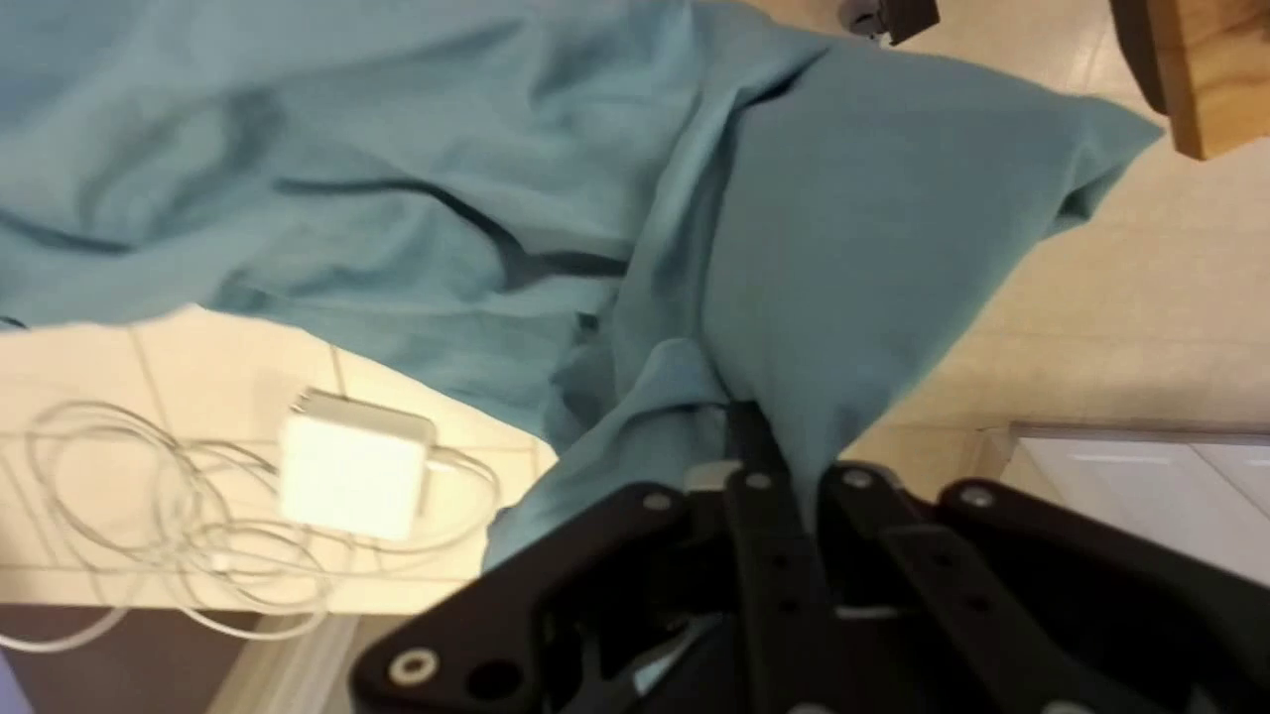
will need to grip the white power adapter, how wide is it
About 81 mm
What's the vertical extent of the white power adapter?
About 31 mm
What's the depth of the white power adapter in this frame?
About 425 mm
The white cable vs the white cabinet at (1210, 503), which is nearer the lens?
The white cable
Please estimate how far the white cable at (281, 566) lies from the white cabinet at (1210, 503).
About 1566 mm
